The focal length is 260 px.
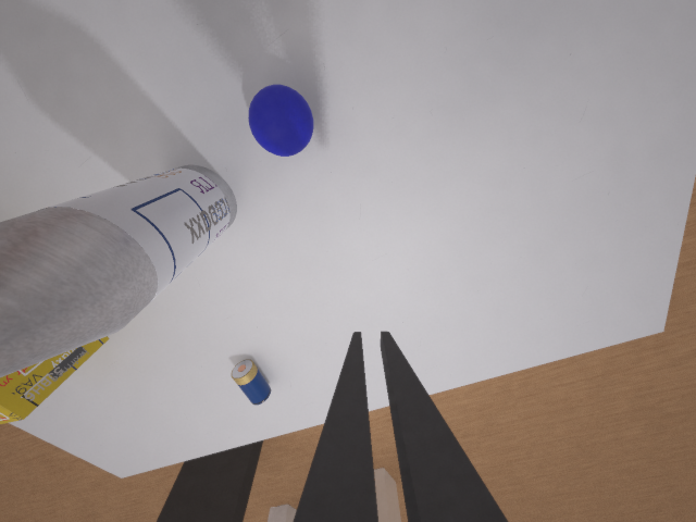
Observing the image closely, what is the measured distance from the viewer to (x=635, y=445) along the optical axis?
162.6 centimetres

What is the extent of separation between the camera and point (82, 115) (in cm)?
17.7

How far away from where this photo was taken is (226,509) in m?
1.23

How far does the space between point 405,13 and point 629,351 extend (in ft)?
5.74

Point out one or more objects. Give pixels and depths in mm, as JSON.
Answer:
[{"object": "ball", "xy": [281, 120], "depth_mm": 144}, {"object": "battery", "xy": [251, 382], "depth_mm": 285}, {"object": "bottle", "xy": [101, 259], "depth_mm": 96}]

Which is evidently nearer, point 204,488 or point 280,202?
point 280,202

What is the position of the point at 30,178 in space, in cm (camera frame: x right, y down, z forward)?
(-24.4, -6.3, 19.7)

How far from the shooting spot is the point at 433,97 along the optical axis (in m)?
0.17

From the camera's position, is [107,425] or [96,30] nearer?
[96,30]

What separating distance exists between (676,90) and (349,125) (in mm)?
221

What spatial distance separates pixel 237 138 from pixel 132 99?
0.229 ft

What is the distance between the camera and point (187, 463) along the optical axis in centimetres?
153.7

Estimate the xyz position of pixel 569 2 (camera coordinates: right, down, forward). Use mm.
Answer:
(130, -151, 150)

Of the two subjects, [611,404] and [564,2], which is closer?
[564,2]

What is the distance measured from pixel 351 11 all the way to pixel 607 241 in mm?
274

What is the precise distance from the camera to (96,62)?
0.532 feet

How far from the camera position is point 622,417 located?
146.7 cm

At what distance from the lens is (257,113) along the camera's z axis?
145mm
